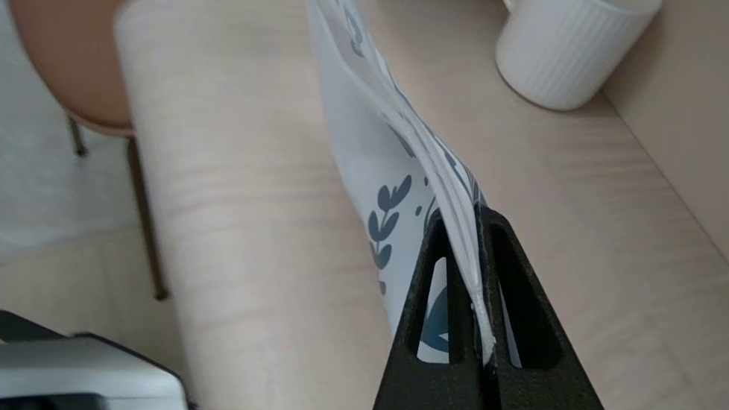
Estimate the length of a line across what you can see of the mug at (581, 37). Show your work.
True size ≈ 10.3 cm
Edge pixels: (499, 37), (637, 37)
Size in the image = 637 - 499 = 138 px
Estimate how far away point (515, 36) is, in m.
0.37
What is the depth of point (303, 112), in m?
0.32
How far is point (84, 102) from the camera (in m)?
0.62
